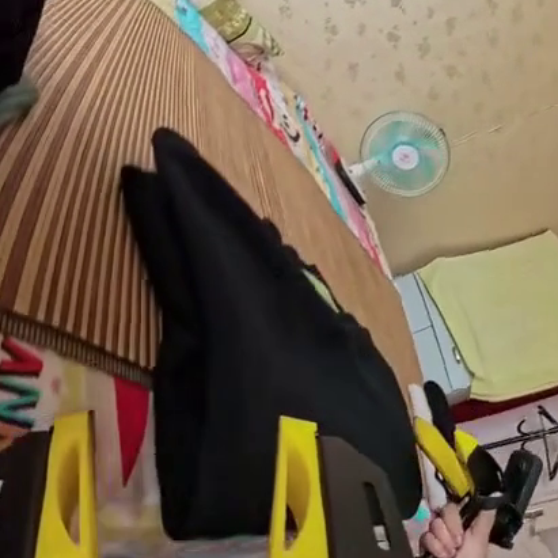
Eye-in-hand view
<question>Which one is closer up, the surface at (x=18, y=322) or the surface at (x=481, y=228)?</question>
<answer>The surface at (x=18, y=322)</answer>
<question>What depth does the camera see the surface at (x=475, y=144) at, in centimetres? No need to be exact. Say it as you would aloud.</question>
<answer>One hundred ninety-nine centimetres</answer>
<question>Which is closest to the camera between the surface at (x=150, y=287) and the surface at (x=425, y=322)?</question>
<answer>The surface at (x=150, y=287)</answer>
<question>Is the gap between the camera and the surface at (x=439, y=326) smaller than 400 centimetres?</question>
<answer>Yep</answer>
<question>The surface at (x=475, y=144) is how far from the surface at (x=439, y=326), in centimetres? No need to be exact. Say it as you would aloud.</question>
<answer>One hundred seven centimetres</answer>
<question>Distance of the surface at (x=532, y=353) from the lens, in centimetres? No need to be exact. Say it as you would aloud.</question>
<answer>Two hundred eight centimetres</answer>
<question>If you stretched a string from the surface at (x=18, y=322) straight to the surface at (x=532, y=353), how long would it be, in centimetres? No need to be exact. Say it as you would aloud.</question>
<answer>Two hundred fifty-five centimetres</answer>
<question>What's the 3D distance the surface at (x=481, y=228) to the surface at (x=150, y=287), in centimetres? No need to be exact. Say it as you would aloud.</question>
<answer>Two hundred sixty-one centimetres</answer>
